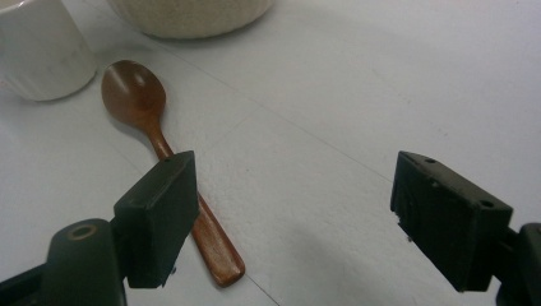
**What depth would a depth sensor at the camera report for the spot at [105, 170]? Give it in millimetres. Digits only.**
177

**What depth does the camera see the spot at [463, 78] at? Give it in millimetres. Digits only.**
217

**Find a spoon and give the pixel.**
[162, 149]

